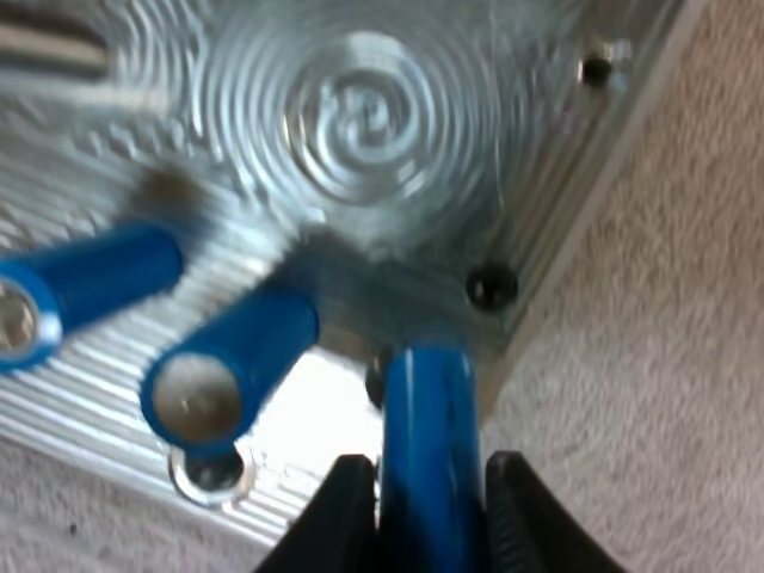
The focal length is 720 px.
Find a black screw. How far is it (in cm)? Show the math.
Pixel: (492, 287)
Opposite edges: (470, 301), (513, 273)
Size in the image = √((513 − 470)² + (301 − 273)²) = 51 px
Physical size ≈ 1.0 cm
Distance from the camera = focal length × physical size ÷ size in the image = 720 × 1.0 ÷ 51 = 14.1 cm
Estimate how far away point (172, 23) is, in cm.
14.1
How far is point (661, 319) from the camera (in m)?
0.204
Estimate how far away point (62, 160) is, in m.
0.148
